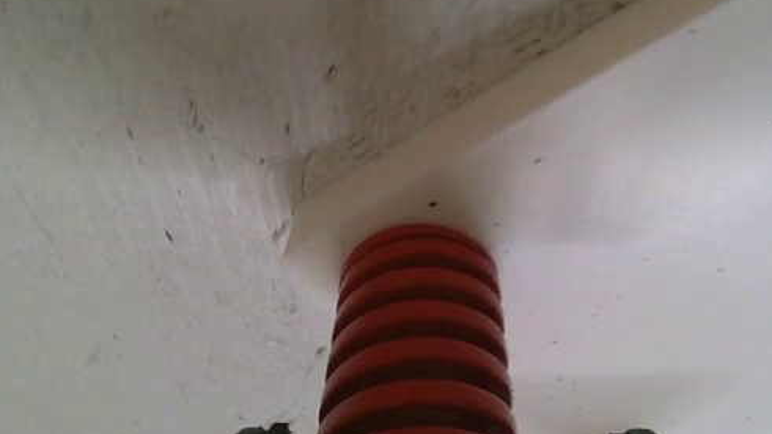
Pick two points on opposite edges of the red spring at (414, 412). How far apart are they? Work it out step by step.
True span: about 2.7 cm
Edge pixels: (320, 416), (510, 408)
Span in the image = sqrt((510 - 320)^2 + (416 - 408)^2) = 190 px
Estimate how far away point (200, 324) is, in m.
0.143
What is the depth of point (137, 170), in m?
0.115
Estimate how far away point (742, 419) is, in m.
0.153
